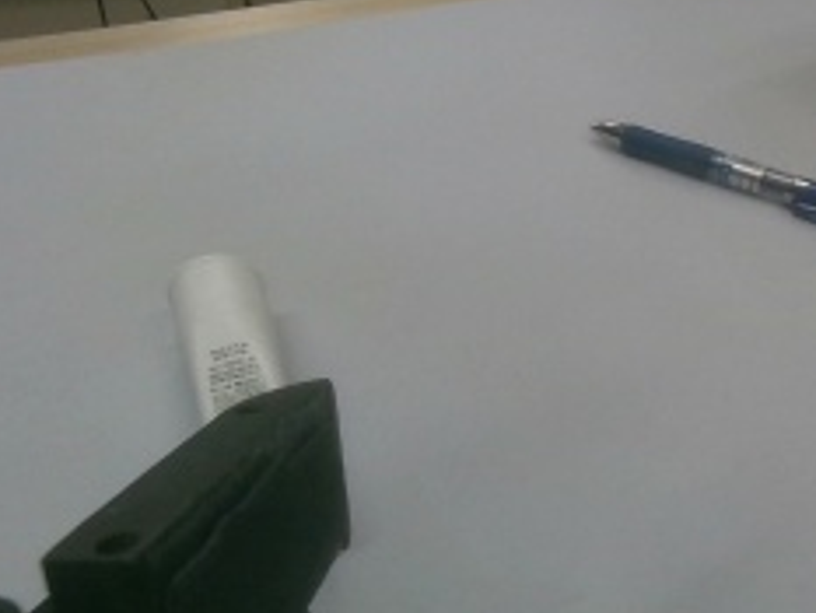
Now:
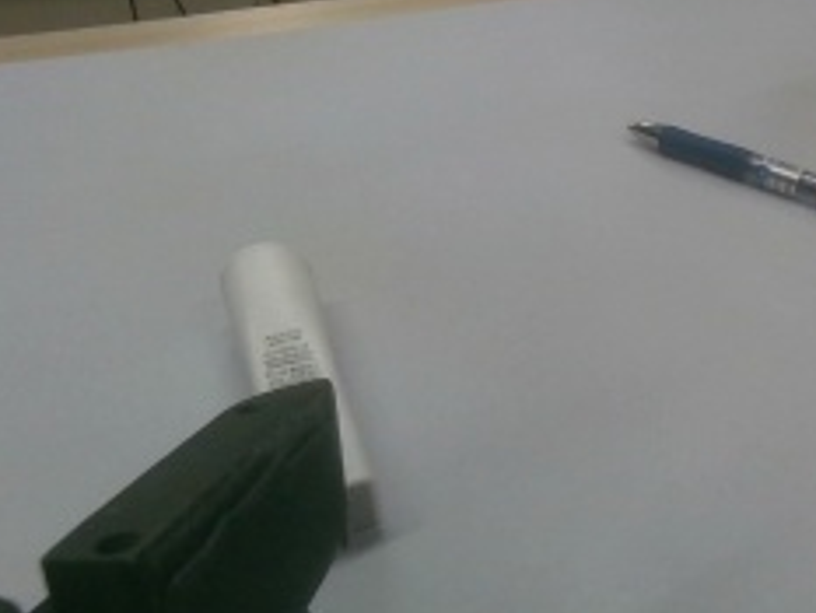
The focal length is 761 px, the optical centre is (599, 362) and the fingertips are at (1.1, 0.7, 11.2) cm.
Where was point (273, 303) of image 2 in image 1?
[220, 316]
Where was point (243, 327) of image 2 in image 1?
[189, 340]
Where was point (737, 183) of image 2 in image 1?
[701, 182]
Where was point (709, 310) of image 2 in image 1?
[672, 311]
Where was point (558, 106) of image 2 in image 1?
[522, 107]
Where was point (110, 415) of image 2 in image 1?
[55, 431]
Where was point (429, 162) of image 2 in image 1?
[390, 166]
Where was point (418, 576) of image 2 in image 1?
[399, 580]
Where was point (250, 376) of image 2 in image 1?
[195, 390]
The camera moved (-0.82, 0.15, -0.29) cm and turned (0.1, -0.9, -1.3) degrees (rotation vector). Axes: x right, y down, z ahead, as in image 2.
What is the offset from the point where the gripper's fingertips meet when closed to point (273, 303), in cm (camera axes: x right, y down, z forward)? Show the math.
Match in image 1: (220, 316)
Lens distortion: small
Without the rotation = (220, 316) rotated by (-0.1, 0.9, 1.3) degrees = (236, 309)
Shift in x = 236 - 273 = -37 px
Pixels from centre = 236 - 599 = -363 px
Depth = (focal length × move right - pixels from centre × move ahead) / shift = (761 × (-0.82) - (-363) × (-0.29)) / (-37) = (-624.02 - 105.27) / (-37) = -729.29 / (-37) = 19.7 cm
Right of the camera = (x - centre x) × depth / focal length = (273 - 599) × 19.7 / 761 = -8.4 cm
Down from the camera = (y - centre y) × depth / focal length = (303 - 362) × 19.7 / 761 = -1.5 cm
Offset = (right, down, depth) - fingertips = (-8.4, -1.5, 19.7) - (1.1, 0.7, 11.2) = (-9.5, -2.2, 8.5) cm
Would the fingertips close on that exact spot? no
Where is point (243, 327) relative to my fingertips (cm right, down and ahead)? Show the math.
Match in image 1: (189, 340)
Lens distortion: small
Without the rotation = (189, 340) rotated by (-0.1, 0.9, 1.3) degrees = (205, 332)
Shift in x = 205 - 243 = -38 px
Pixels from centre = 205 - 599 = -394 px
Depth = (focal length × move right - pixels from centre × move ahead) / shift = (761 × (-0.82) - (-394) × (-0.29)) / (-38) = (-624.02 - 114.26) / (-38) = -738.28 / (-38) = 19.4 cm
Right of the camera = (x - centre x) × depth / focal length = (243 - 599) × 19.4 / 761 = -9.1 cm
Down from the camera = (y - centre y) × depth / focal length = (327 - 362) × 19.4 / 761 = -0.9 cm
Offset = (right, down, depth) - fingertips = (-9.1, -0.9, 19.4) - (1.1, 0.7, 11.2) = (-10.2, -1.6, 8.2) cm
Would the fingertips close on that exact spot? no
